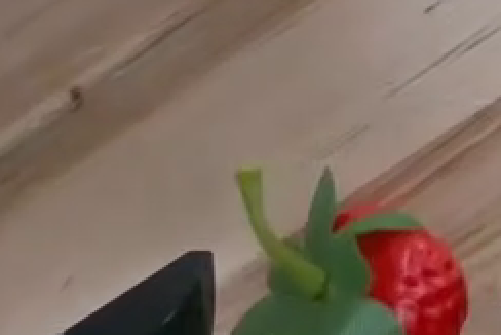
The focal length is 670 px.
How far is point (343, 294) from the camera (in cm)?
10.3
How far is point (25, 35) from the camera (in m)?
0.11
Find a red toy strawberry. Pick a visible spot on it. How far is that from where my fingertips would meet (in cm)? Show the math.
Where the fingertips would meet: at (373, 286), depth ~ 11.0 cm
Red toy strawberry: at (352, 327), depth ~ 9.9 cm
Ahead = object depth - fingertip depth = 9.9 - 11.0 = -1.1 cm
Right of the fingertips ~ -0.4 cm
Down from the fingertips ~ 0.4 cm
Straight-line distance = sqrt(ahead**2 + right**2 + down**2) = sqrt((-1.1)**2 + (-0.4)**2 + 0.4**2) = 1.2 cm
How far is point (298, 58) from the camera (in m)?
0.11
